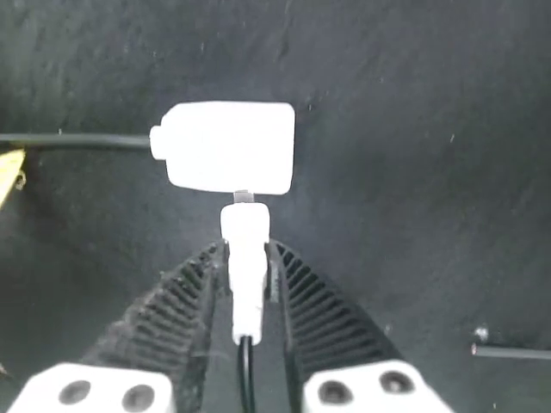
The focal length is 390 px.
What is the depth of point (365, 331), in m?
0.09
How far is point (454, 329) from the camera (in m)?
0.21
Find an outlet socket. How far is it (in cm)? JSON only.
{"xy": [228, 146], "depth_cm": 14.6}
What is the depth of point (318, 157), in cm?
16.7
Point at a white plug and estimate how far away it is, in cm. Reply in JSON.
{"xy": [244, 284], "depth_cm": 11.4}
